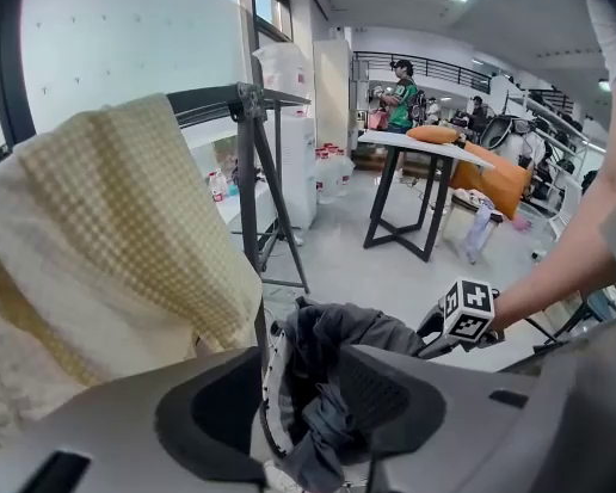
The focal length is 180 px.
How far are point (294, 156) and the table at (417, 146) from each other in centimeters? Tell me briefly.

A straight line from point (294, 156) to the table at (417, 146) would be 74.6 centimeters long.

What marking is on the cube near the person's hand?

The cube has black and white square marker patterns on its faces.

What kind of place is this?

It is a cluttered indoor room with white walls, a pale floor and a railing in the background.

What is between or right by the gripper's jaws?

Dark grey fabric is right by the gripper's jaws.

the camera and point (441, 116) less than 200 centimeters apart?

Nope.

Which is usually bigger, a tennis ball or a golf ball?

A tennis ball is usually bigger than a golf ball.

